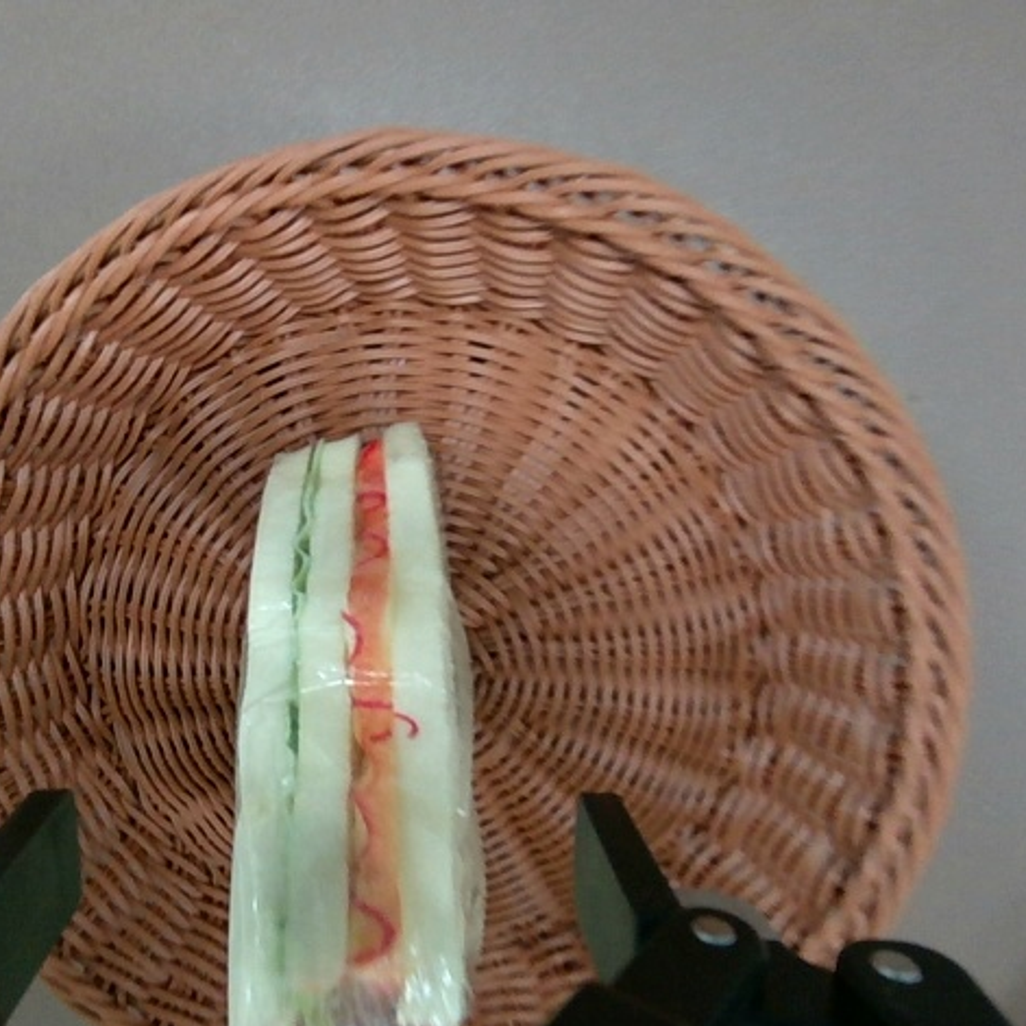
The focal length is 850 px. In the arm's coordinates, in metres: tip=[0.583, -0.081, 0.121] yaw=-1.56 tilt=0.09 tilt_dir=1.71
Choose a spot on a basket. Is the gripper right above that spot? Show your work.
Basket: at (717, 393)
Where the gripper would land: (351, 745)
Offset right in the picture ≈ 0.094 m
Offset up in the picture ≈ 0.077 m
Picture right, in the arm's axes = (cos(yaw), sin(yaw)) = (cos(-1.56), sin(-1.56)) = (0.011, -1.000)
Picture up, in the arm's axes = (-sin(yaw), cos(yaw)) = (1.000, 0.011)
Move = offset right * picture right + offset up * picture up = 0.094 * (0.011, -1.000) + 0.077 * (1.000, 0.011) = (0.078, -0.093) m
Target = tip + move = (0.583, -0.081) + (0.078, -0.093) = (0.661, -0.174) m
Distance to move = sqrt(0.078^2 + (-0.093)^2) = 0.121 m
Lined up (within 0.02 m)? 0.121 >= 0.02, so no
